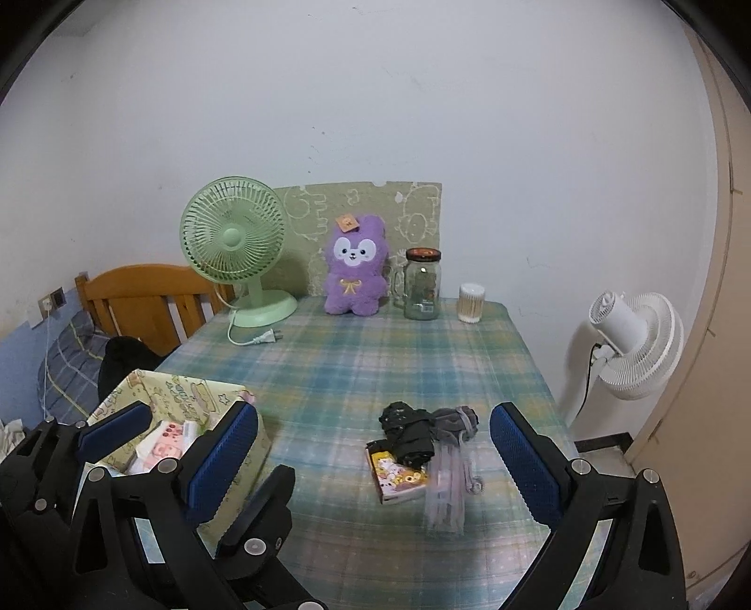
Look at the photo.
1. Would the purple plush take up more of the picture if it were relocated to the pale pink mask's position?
Yes.
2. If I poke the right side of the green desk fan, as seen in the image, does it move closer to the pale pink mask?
No.
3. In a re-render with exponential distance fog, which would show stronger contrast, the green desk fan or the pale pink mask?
The pale pink mask.
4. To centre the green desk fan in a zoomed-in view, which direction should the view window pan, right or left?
Left.
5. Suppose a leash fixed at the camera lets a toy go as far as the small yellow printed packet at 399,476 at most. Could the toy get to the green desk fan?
No.
